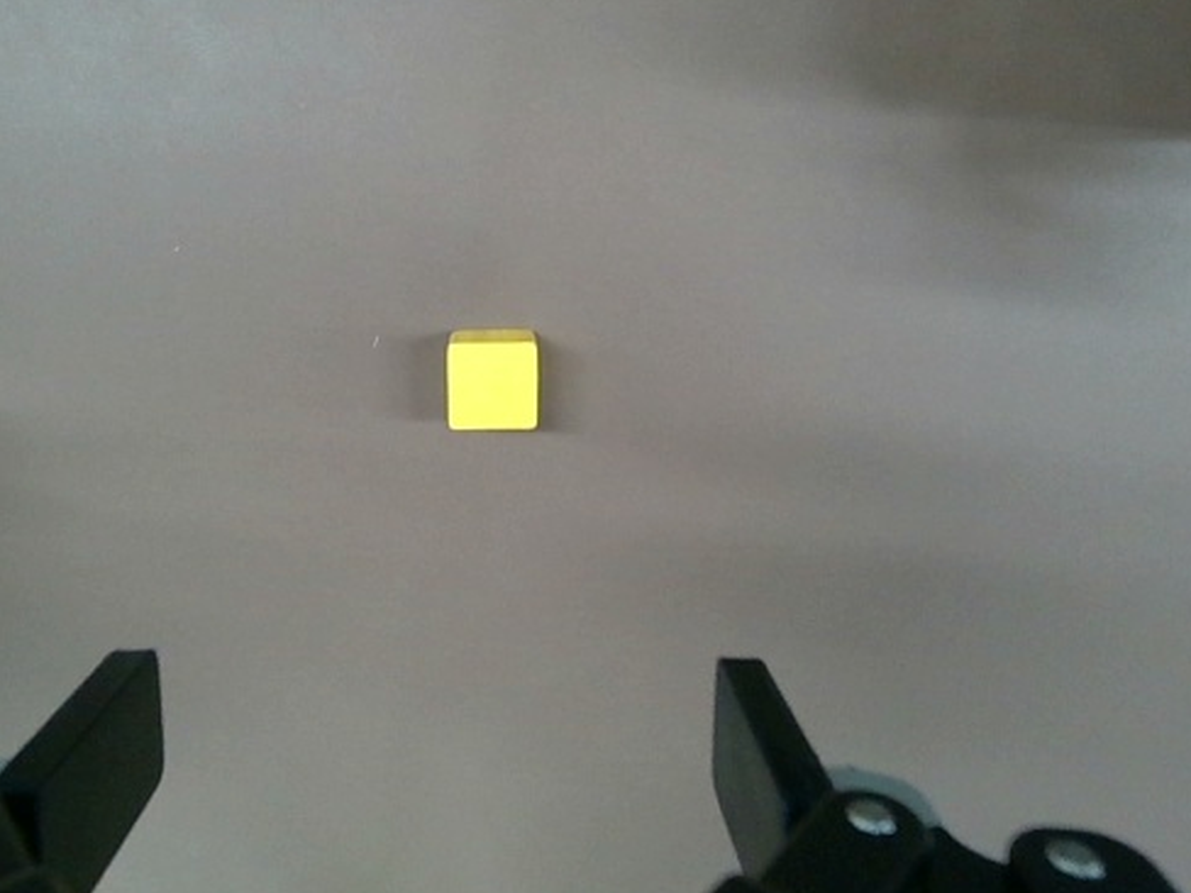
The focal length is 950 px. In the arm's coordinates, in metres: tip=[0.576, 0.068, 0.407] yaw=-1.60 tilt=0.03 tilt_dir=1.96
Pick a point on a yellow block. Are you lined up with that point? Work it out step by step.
Yellow block: pixel (491, 384)
Spot straight below the gripper: (498, 363)
Gap right in the image ≈ -0.005 m
Gap up in the image ≈ -0.011 m
Image right, in the arm's axes = (cos(yaw), sin(yaw)) = (cos(-1.60), sin(-1.60)) = (-0.029, -1.000)
Image up, in the arm's axes = (-sin(yaw), cos(yaw)) = (1.000, -0.029)
Move = gap right × image right + gap up × image up = -0.005 × (-0.029, -1.000) + (-0.011) × (1.000, -0.029) = (-0.011, 0.005) m
Goal = tip + move = (0.576, 0.068) + (-0.011, 0.005) = (0.565, 0.073) m
Distance to move = √((-0.011)² + 0.005²) = 0.012 m
Lined up (within 0.02 m)? 0.012 < 0.02, so yes
